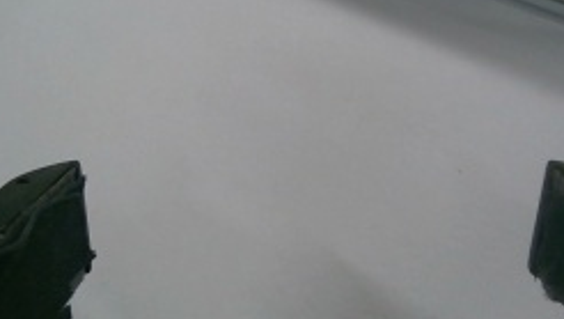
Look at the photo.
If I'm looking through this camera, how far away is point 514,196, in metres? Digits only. 0.155
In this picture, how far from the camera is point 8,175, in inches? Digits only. 6.8
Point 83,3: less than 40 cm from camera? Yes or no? yes
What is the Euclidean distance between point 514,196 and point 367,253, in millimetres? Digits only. 50
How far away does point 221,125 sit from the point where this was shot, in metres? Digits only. 0.178
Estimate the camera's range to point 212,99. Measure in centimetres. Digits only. 18.4
